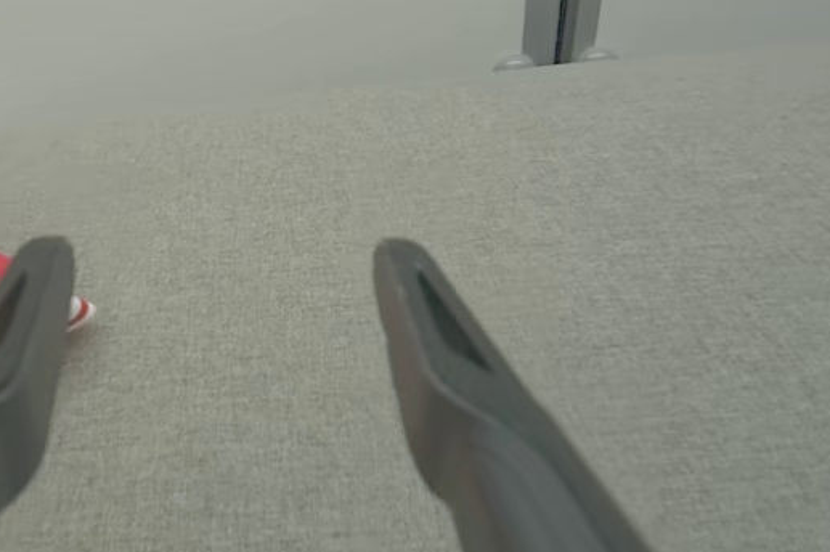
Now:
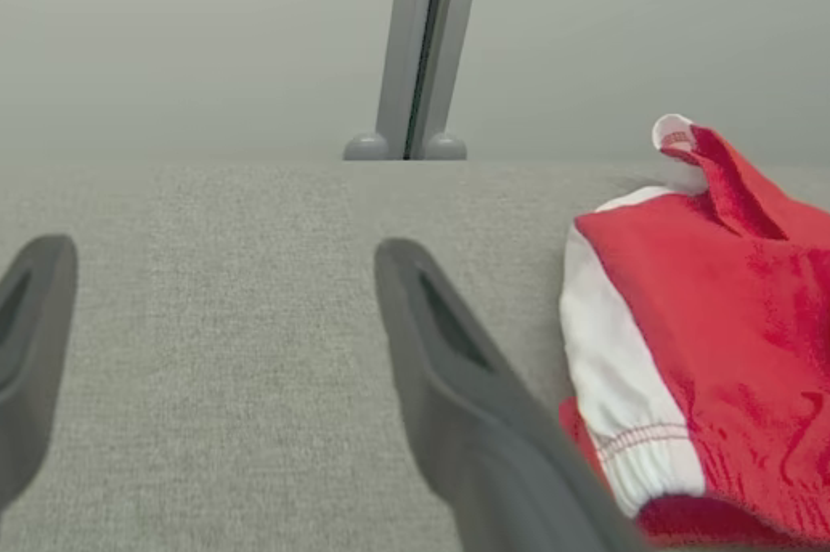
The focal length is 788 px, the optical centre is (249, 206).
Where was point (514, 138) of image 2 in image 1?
[669, 45]
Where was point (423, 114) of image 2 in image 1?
[571, 27]
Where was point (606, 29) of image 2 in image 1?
out of view
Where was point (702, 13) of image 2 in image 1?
out of view
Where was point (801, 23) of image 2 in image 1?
out of view
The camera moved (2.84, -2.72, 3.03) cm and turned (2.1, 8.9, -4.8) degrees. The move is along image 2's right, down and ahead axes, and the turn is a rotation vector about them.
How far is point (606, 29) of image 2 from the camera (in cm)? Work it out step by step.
Match in image 1: out of view, so can't triangulate
Depth by eye: about 65.5 cm
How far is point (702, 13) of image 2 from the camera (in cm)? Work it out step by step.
Match in image 1: out of view, so can't triangulate
Depth by eye: about 64.9 cm
